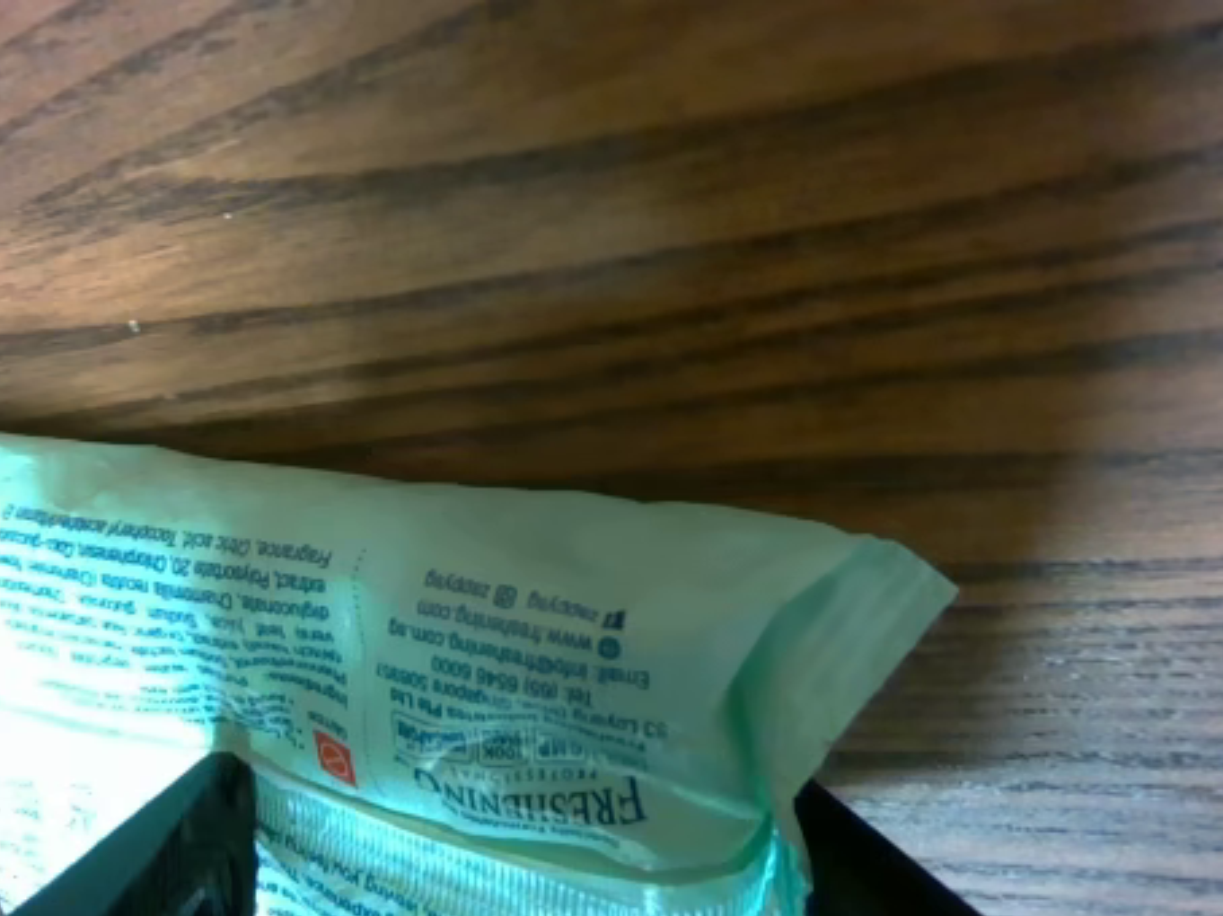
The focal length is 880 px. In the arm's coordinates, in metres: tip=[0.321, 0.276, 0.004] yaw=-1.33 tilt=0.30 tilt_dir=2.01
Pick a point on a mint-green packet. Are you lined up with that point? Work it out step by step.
Mint-green packet: at (340, 647)
Where the gripper would land: (518, 800)
Error right in the image ~ -0.014 m
Error up in the image ~ 0.024 m
Image right, in the arm's axes = (cos(yaw), sin(yaw)) = (cos(-1.33), sin(-1.33)) = (0.238, -0.971)
Image up, in the arm's axes = (-sin(yaw), cos(yaw)) = (0.971, 0.238)
Move = error right * image right + error up * image up = -0.014 * (0.238, -0.971) + 0.024 * (0.971, 0.238) = (0.020, 0.019) m
New position = tip + move = (0.321, 0.276) + (0.020, 0.019) = (0.341, 0.295) m
Distance to move = sqrt(0.020**2 + 0.019**2) = 0.028 m
Lined up (within 0.02 m)? 0.028 >= 0.02, so no
